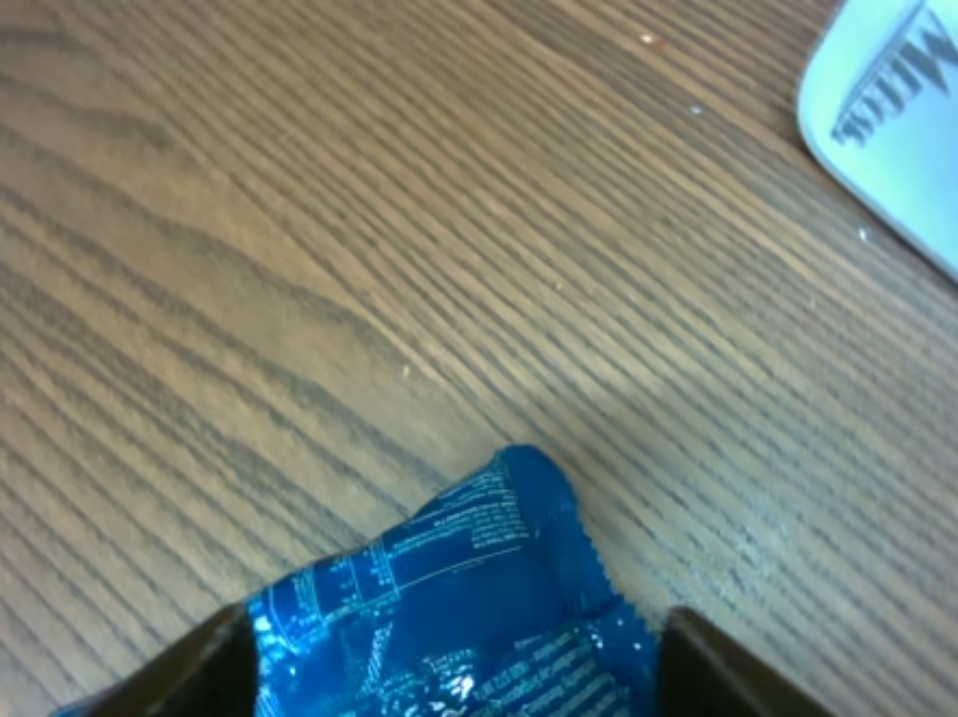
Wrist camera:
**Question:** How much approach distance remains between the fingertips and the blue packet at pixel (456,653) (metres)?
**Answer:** approximately 0.02 metres

